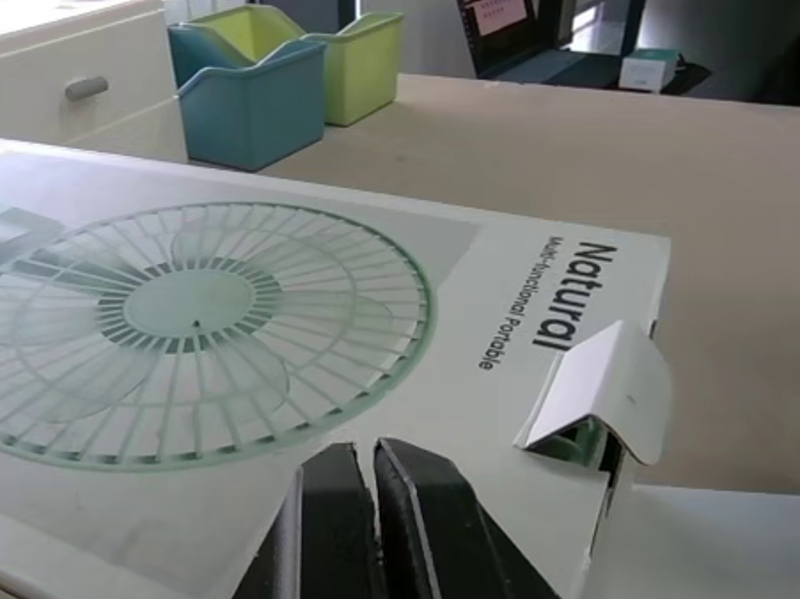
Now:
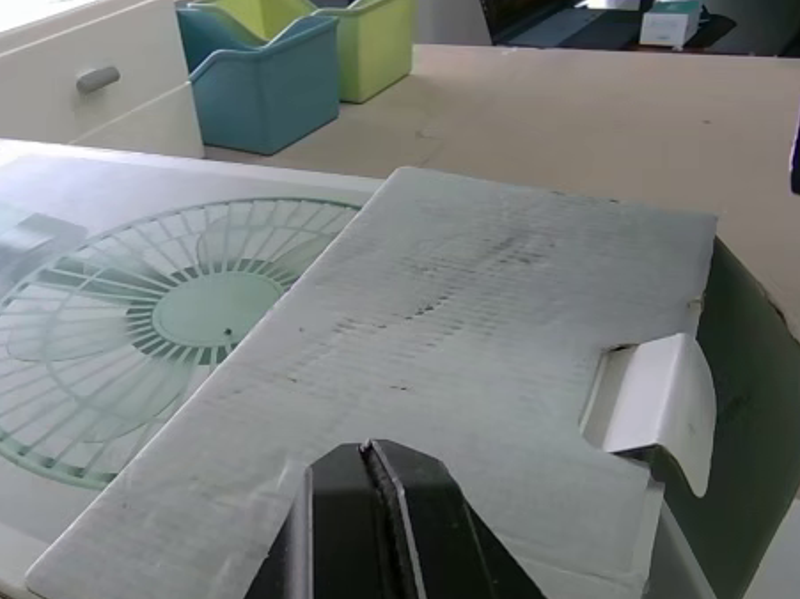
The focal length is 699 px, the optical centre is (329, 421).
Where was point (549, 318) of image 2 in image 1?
[508, 322]
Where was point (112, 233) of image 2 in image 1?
[89, 228]
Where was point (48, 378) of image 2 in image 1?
[16, 361]
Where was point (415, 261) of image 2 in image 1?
[384, 266]
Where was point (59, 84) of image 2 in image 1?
[47, 91]
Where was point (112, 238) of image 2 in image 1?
[89, 233]
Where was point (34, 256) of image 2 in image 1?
[10, 247]
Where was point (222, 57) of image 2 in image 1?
[210, 74]
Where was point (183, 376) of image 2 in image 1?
[149, 364]
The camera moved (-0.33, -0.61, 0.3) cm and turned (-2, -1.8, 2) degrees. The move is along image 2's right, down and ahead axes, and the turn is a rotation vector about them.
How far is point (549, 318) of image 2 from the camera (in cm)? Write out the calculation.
In image 1: (508, 322)
Lens distortion: small
Without the rotation = (508, 322) rotated by (2, 1.8, -2) degrees = (529, 289)
Shift in y = 289 - 318 = -29 px
Pixels from centre = 289 - 421 = -132 px
Depth = (focal length * move down - pixels from centre * move ahead) / shift = (699 * (-0.61) - (-132) * 0.3) / (-29) = (-426.39 - (-39.6)) / (-29) = -386.79 / (-29) = 13.3 cm
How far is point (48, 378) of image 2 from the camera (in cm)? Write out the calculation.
In image 1: (16, 361)
Lens distortion: small
Without the rotation = (16, 361) rotated by (2, 1.8, -2) degrees = (39, 348)
Shift in y = 348 - 378 = -30 px
Pixels from centre = 348 - 421 = -73 px
Depth = (focal length * move down - pixels from centre * move ahead) / shift = (699 * (-0.61) - (-73) * 0.3) / (-30) = (-426.39 - (-21.9)) / (-30) = -404.49 / (-30) = 13.5 cm
